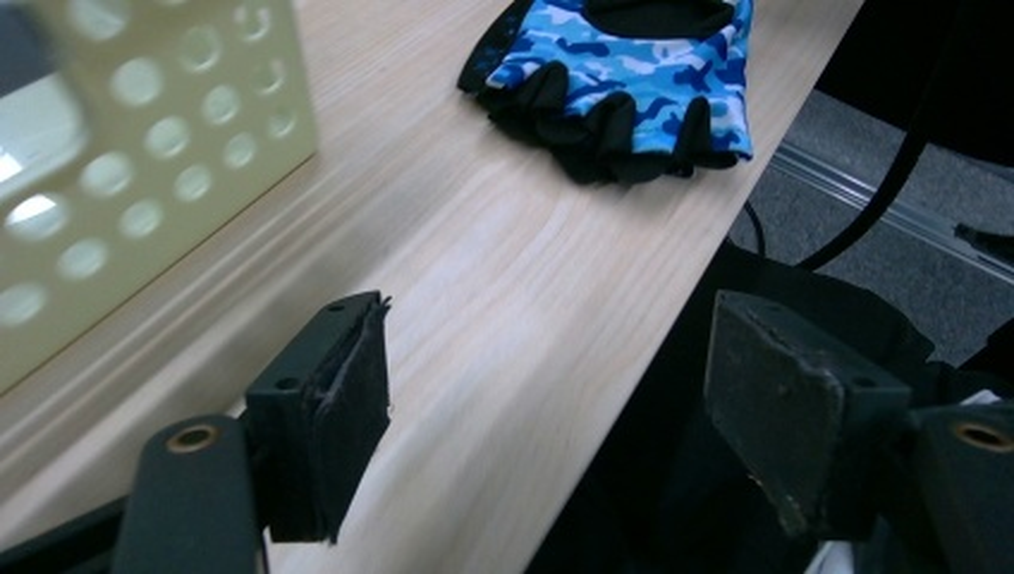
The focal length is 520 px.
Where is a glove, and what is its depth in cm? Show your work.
Position in the image: (606, 77)
Edge pixels: (467, 92), (742, 92)
Size in pixels = 742 - 467 = 275 px
Physical size: about 9.8 cm
Depth = focal length * physical size / size in pixels = 520 * 9.8 / 275 = 18.5 cm
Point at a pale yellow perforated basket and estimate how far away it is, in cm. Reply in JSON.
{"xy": [180, 75], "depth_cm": 11.0}
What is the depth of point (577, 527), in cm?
23.3
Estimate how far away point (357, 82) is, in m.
0.192
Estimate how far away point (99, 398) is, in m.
0.123
